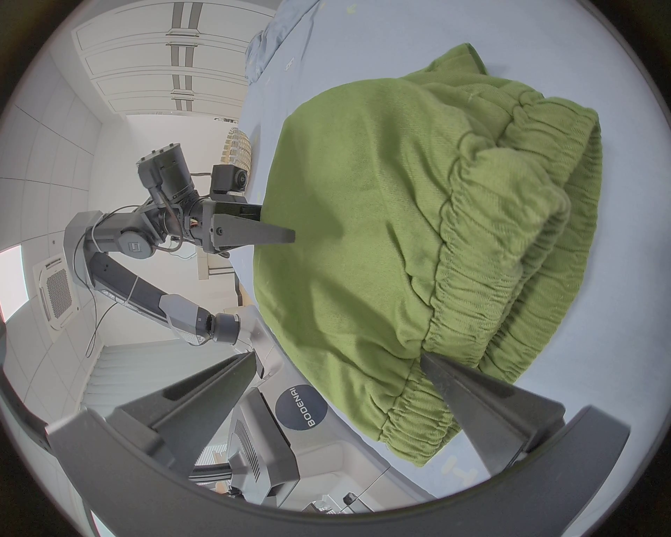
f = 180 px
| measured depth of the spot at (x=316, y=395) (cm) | 23.8 |
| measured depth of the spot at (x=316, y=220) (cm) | 15.3 |
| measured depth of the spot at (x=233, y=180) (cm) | 17.1 |
